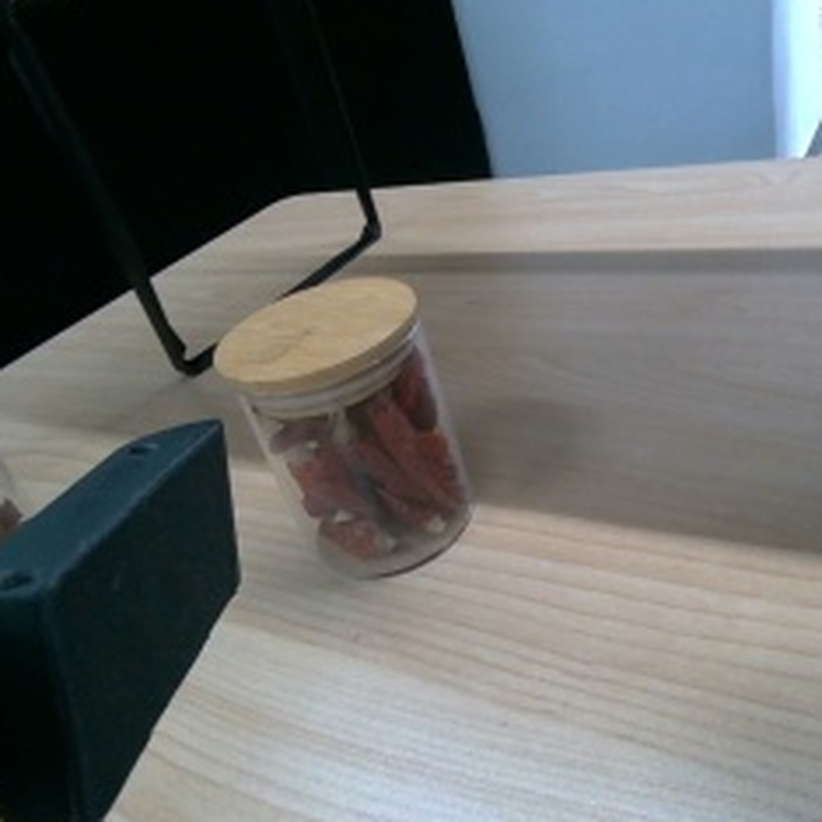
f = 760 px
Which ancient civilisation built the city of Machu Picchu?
Machu Picchu was built by the Inca in the 15th century.
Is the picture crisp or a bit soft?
The picture is a bit soft, with fine details looking slightly blurred.
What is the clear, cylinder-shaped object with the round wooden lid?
A glass jar
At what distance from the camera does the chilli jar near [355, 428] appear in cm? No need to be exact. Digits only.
24
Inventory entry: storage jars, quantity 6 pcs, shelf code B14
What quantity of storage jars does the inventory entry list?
6 pcs
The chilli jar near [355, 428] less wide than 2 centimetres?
No.
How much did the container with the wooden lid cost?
Can't tell from the photo
